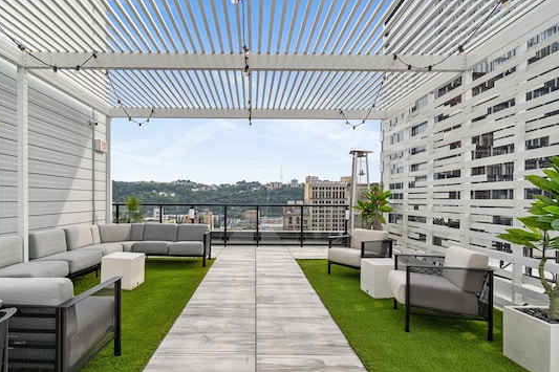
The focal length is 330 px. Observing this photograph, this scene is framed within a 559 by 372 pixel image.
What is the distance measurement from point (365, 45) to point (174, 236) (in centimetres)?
480

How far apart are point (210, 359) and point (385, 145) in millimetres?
6426

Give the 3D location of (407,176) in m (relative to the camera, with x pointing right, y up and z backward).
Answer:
(2.37, 0.17, -6.45)

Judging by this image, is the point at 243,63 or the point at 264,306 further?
the point at 243,63

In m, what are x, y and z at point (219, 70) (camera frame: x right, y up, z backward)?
(-0.95, 1.80, -5.24)

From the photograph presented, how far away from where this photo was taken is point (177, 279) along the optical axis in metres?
5.02

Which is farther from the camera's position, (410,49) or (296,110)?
(296,110)

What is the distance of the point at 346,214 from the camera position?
902cm

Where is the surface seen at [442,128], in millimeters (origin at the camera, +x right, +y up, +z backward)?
(2450, 868, -5296)

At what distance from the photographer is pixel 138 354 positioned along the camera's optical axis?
8.17 ft

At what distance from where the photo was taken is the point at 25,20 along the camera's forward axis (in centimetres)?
404

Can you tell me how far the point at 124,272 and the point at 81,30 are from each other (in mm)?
3326

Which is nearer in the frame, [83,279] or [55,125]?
[83,279]

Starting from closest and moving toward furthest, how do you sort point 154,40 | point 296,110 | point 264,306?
1. point 264,306
2. point 154,40
3. point 296,110

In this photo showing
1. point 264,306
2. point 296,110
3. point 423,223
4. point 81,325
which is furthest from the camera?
point 296,110

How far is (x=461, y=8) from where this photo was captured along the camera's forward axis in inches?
151

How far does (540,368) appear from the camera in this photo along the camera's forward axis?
2403 mm

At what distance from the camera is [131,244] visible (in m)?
5.96

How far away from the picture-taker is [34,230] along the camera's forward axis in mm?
5284

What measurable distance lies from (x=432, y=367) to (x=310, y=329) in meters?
1.06

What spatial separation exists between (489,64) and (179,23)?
3.94 metres

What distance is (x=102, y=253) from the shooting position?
5123mm

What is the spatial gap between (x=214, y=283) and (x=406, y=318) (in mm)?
2682
